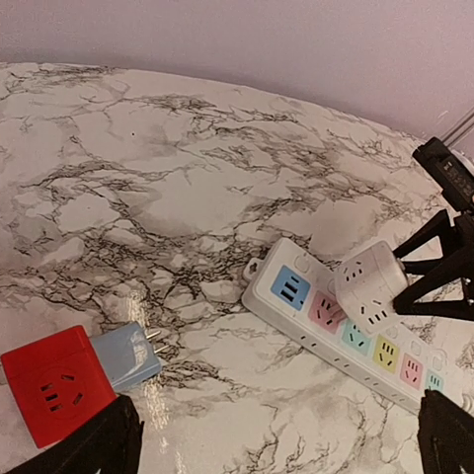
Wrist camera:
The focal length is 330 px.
Query: If I drag the power strip at (290,293) straight away from the white plug at (369,280), which way does it move in the image, right or left?
Result: left
Query: Would the white plug at (369,280) be left of centre in a horizontally flipped copy of this image?
Result: yes
